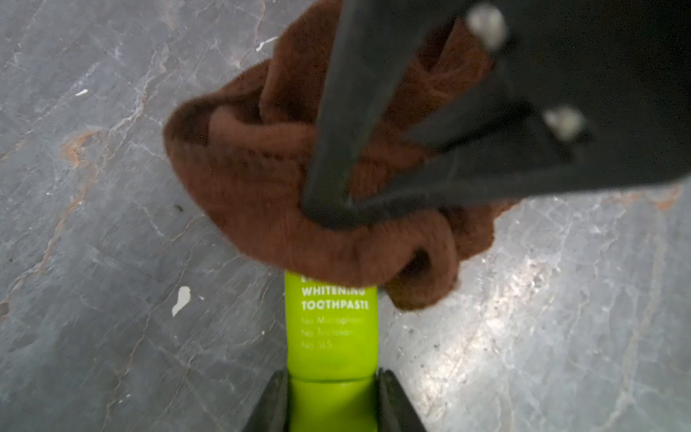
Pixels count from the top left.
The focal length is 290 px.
> From the camera's point of view, is the lime-green toothpaste tube @ (330, 329) or the desk @ (51, 225) farther away? Answer in JSON.
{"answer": "desk"}
> 5.1 centimeters: is the spot at (551, 419) farther than that from the camera? Answer in JSON.
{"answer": true}
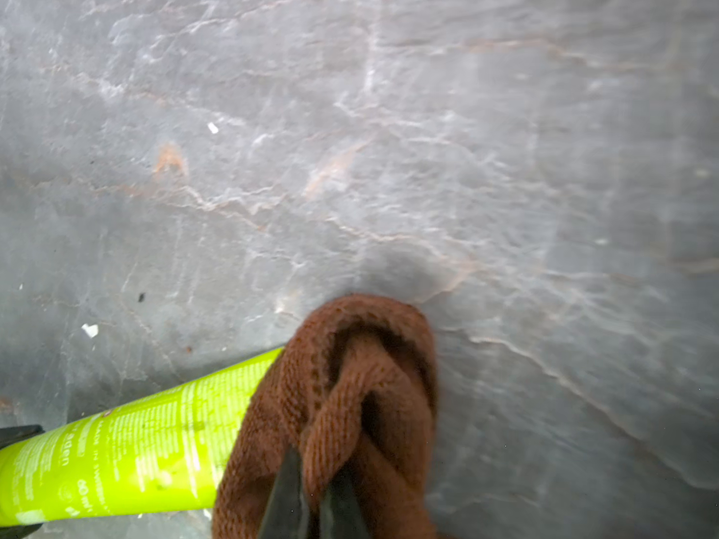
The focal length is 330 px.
> 5.1 centimeters: is the spot at (319, 148) farther than that from the camera? Answer in JSON.
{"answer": true}
